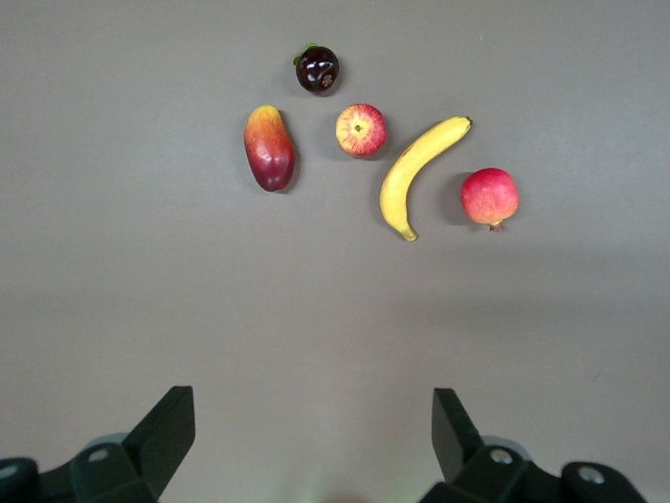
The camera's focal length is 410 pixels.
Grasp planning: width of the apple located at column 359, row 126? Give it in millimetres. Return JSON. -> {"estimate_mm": 67}
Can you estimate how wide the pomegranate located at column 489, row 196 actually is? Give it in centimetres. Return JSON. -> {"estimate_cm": 7.7}
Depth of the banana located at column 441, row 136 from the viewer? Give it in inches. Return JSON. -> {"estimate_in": 22.2}
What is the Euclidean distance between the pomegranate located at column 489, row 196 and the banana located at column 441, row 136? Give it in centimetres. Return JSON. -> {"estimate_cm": 10.7}
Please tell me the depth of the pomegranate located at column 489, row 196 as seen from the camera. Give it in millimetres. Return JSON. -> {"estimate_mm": 537}
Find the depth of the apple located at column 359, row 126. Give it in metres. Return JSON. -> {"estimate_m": 0.546}
